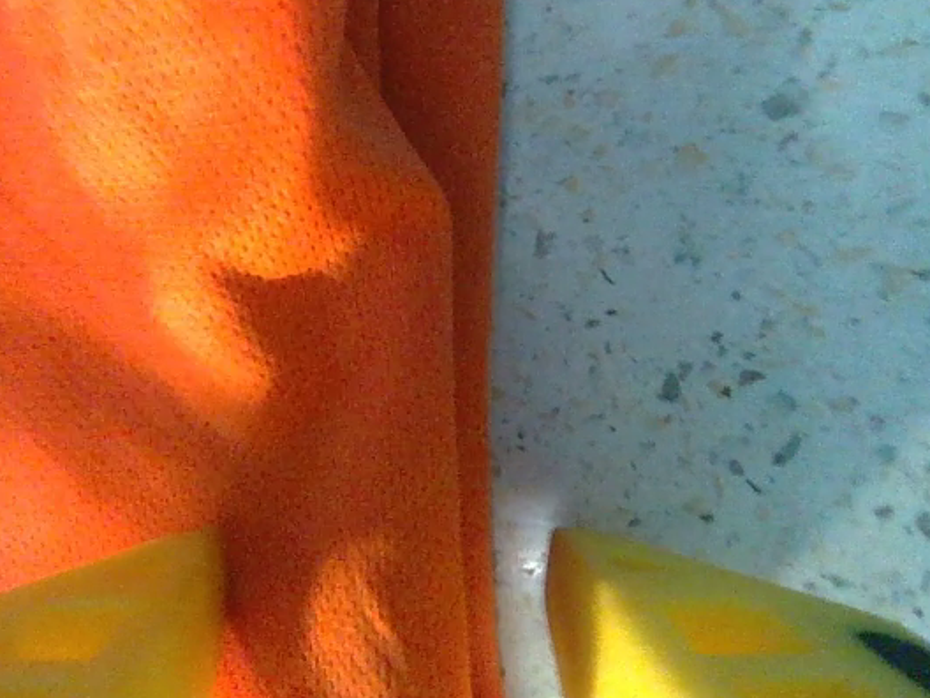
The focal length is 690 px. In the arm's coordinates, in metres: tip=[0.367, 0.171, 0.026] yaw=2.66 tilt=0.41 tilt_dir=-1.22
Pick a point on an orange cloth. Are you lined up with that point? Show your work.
Orange cloth: at (150, 133)
Going straight down, the gripper lands at: (384, 564)
Error right in the image ≈ -0.022 m
Error up in the image ≈ 0.057 m
Image right, in the arm's axes = (cos(yaw), sin(yaw)) = (cos(2.66), sin(2.66)) = (-0.886, 0.463)
Image up, in the arm's axes = (-sin(yaw), cos(yaw)) = (-0.463, -0.886)
Move = error right * image right + error up * image up = -0.022 * (-0.886, 0.463) + 0.057 * (-0.463, -0.886) = (-0.007, -0.061) m
New position = tip + move = (0.367, 0.171) + (-0.007, -0.061) = (0.360, 0.110) m
Distance to move = sqrt((-0.007)^2 + (-0.061)^2) = 0.061 m
Lined up (within 0.02 m)? 0.061 >= 0.02, so no
